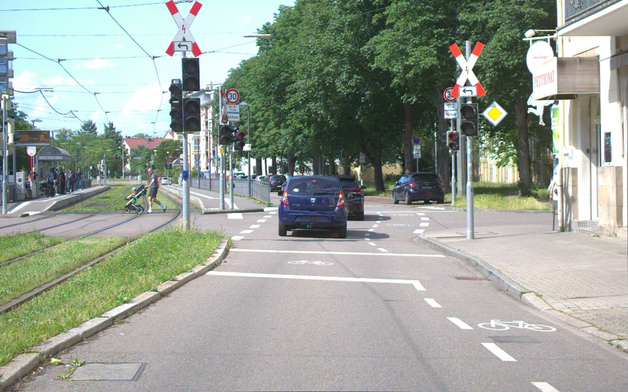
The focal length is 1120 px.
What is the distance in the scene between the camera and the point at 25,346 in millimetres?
8756

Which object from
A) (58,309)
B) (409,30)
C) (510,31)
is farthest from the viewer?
(409,30)

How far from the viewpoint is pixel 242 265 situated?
1784 cm

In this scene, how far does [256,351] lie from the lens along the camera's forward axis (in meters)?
9.59

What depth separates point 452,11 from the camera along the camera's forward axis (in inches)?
1777

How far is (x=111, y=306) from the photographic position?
37.9 feet

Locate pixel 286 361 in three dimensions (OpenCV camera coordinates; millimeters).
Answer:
(-207, 1347, 8982)

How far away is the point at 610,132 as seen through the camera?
25662 millimetres

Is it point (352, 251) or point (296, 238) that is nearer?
point (352, 251)

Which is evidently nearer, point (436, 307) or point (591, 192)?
point (436, 307)

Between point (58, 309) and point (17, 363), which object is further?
point (58, 309)

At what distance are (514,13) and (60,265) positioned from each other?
28588 mm

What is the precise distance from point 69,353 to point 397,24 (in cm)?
4706

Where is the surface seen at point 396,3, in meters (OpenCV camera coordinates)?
(4.21, -9.27, 55.44)

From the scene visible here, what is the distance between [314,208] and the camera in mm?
27171

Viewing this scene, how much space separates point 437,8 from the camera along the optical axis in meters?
45.4

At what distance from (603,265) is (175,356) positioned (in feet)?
33.5

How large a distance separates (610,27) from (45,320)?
46.6 feet

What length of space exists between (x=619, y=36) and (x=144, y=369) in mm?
17364

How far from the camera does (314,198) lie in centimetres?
2709

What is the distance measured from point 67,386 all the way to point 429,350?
3.49 meters

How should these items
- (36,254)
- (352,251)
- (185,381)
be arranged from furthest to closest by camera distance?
(352,251)
(36,254)
(185,381)

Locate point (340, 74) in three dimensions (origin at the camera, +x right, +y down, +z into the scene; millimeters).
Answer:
(1440, -5965, 57484)
